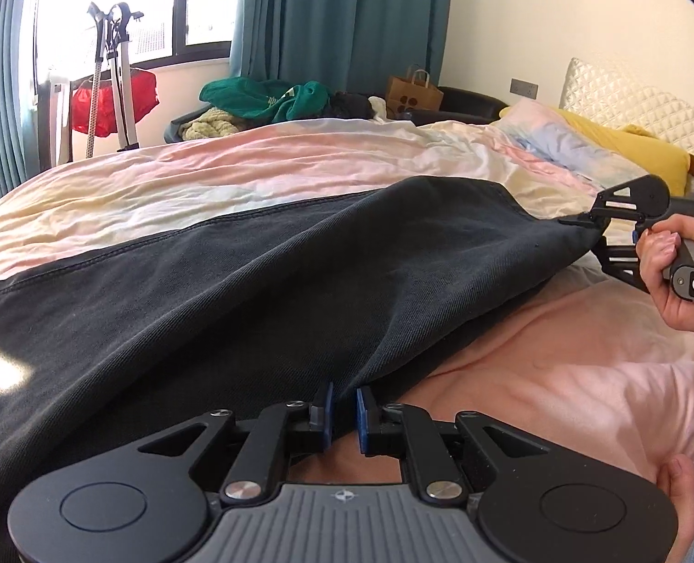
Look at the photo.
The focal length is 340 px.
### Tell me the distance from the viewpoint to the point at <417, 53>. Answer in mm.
Seen from the camera, the point at <417, 53> lies at a depth of 1785 millimetres.

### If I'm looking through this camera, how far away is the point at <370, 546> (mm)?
Measured from the camera, the point at <370, 546> is 43 millimetres away.

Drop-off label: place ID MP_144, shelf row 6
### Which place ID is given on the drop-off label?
The place ID on the label is MP_144.

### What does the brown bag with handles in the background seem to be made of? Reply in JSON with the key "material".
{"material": "paper"}

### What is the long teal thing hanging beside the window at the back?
a curtain

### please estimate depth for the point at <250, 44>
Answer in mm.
The point at <250, 44> lies at roughly 1339 millimetres from the camera.

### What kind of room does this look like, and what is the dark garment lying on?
It looks like a bedroom, and the garment is lying on a bed with pastel-coloured bedding.

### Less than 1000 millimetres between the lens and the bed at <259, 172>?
Yep.

